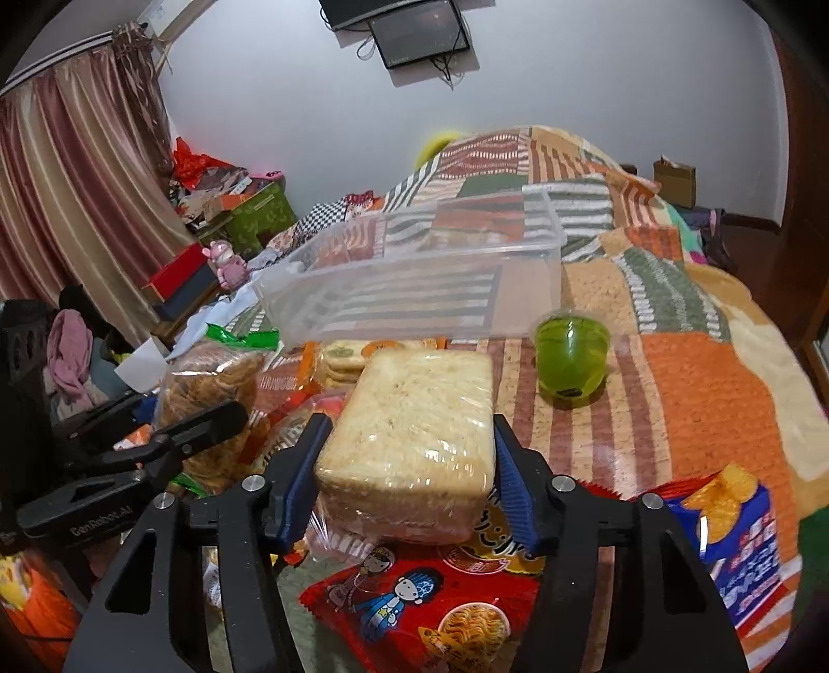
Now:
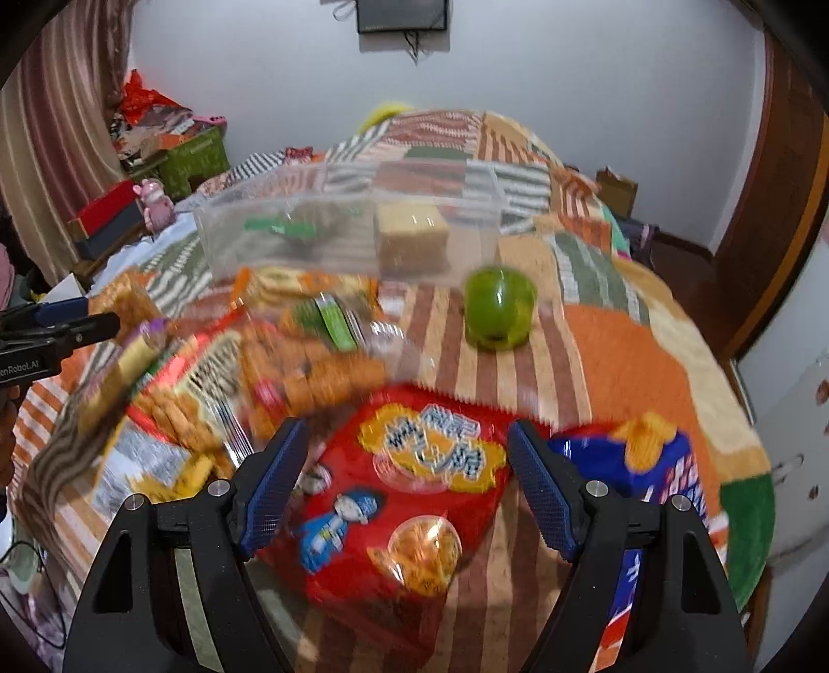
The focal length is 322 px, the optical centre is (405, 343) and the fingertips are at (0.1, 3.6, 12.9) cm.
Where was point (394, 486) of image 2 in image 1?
[454, 568]
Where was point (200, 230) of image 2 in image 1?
[264, 305]
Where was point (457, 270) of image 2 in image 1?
[525, 317]
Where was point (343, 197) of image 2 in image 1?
[403, 257]
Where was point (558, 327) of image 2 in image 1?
[636, 366]
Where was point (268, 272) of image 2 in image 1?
[331, 348]
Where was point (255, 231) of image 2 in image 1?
[320, 298]
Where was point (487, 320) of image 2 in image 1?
[560, 371]
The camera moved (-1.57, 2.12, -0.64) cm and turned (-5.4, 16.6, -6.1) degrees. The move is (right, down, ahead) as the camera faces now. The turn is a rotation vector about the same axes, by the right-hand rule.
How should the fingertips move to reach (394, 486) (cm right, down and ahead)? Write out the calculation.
In image 1: (454, 568)
Lens distortion: too large to triangulate
Estimated depth ≈ 11.0 cm
Right of the camera ≈ -0.4 cm
Down from the camera ≈ 5.3 cm
Offset = (right, down, depth) - fingertips = (-0.4, 5.3, 11.0) - (0.1, 3.6, 12.9) = (-0.5, 1.7, -1.9) cm
Would the fingertips close on that exact spot? maybe
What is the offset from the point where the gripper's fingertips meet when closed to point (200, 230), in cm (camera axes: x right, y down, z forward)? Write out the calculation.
In image 1: (264, 305)
Lens distortion: too large to triangulate
Estimated depth ≈ 22.9 cm
Right of the camera ≈ -18.2 cm
Down from the camera ≈ -10.1 cm
Offset = (right, down, depth) - fingertips = (-18.2, -10.1, 22.9) - (0.1, 3.6, 12.9) = (-18.3, -13.7, 10.0) cm
Would the fingertips close on that exact spot? no
